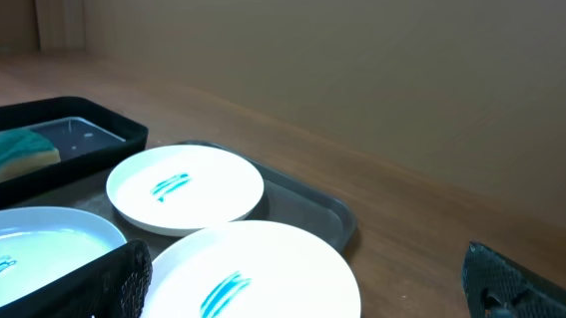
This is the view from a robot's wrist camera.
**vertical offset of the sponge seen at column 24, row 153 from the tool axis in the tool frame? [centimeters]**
You'd move 10.3 centimeters down.

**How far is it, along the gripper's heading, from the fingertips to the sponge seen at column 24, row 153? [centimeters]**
The sponge seen at column 24, row 153 is 26.3 centimeters ahead.

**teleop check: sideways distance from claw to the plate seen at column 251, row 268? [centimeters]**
5.5 centimeters left or so.

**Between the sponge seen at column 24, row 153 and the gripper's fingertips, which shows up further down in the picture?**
In the picture, the gripper's fingertips appear further down.

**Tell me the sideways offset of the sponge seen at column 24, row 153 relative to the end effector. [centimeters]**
That's 33.6 centimeters left.

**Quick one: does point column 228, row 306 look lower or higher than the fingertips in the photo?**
In the photo, point column 228, row 306 appears lower than the fingertips.

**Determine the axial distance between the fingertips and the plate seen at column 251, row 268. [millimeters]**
That'd be 162 millimeters.

